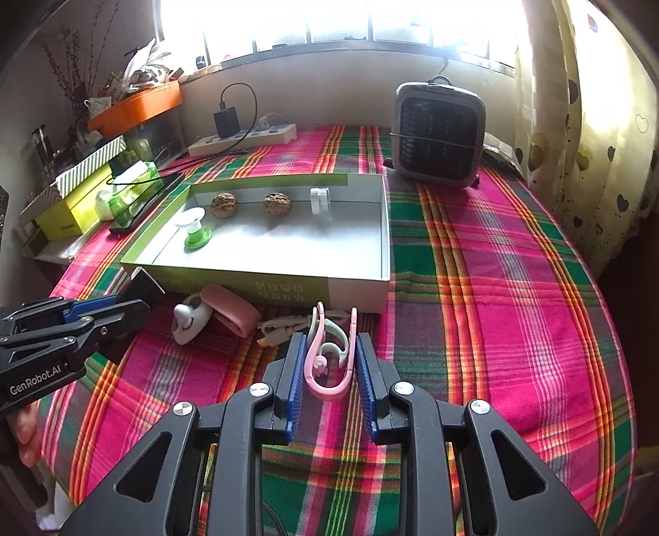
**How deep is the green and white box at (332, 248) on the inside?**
3.5 cm

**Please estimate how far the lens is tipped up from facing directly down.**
44 deg

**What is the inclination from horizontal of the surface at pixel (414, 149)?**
85 deg

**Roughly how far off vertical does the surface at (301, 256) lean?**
90 deg

